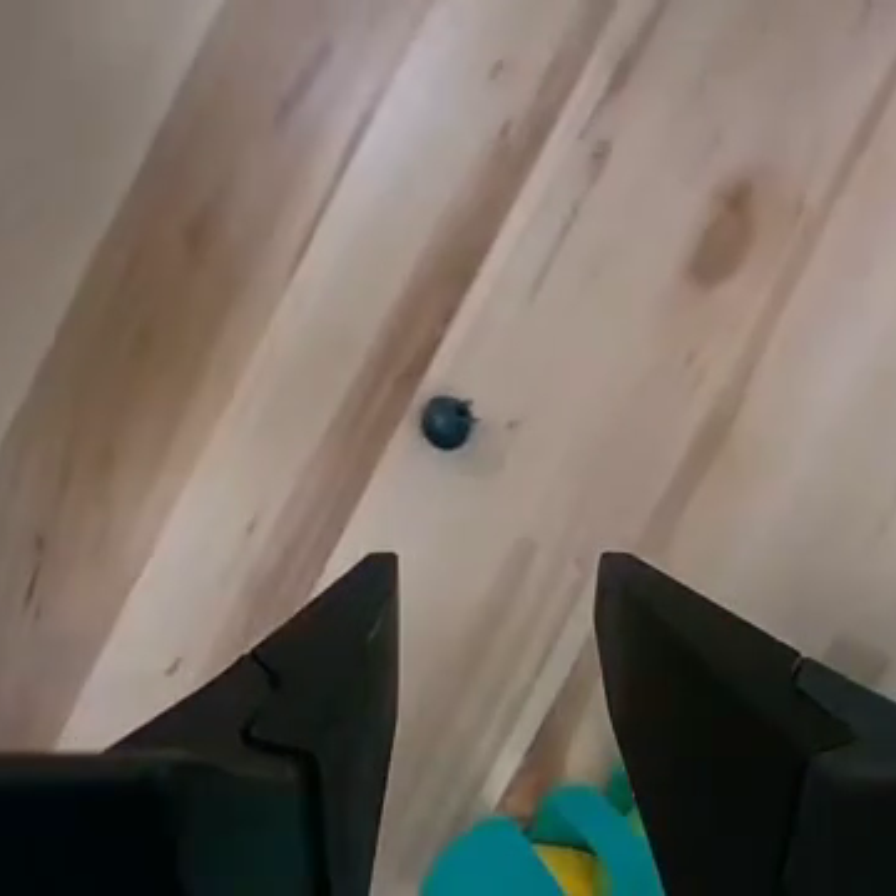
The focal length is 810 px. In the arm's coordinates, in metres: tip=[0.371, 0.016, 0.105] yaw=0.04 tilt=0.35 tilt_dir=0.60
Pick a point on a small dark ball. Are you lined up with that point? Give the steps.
Small dark ball: at (446, 426)
Going straight down, the gripper lands at: (347, 457)
Offset right in the picture ≈ 0.026 m
Offset up in the picture ≈ 0.008 m
Picture right, in the arm's axes = (cos(yaw), sin(yaw)) = (cos(0.04), sin(0.04)) = (0.999, 0.040)
Picture up, in the arm's axes = (-sin(yaw), cos(yaw)) = (-0.040, 0.999)
Move = offset right * picture right + offset up * picture up = 0.026 * (0.999, 0.040) + 0.008 * (-0.040, 0.999) = (0.026, 0.009) m
New position = tip + move = (0.371, 0.016) + (0.026, 0.009) = (0.397, 0.025) m
Length of the move = sqrt(0.026^2 + 0.009^2) = 0.028 m
Lined up (within 0.02 m)? 0.028 >= 0.02, so no
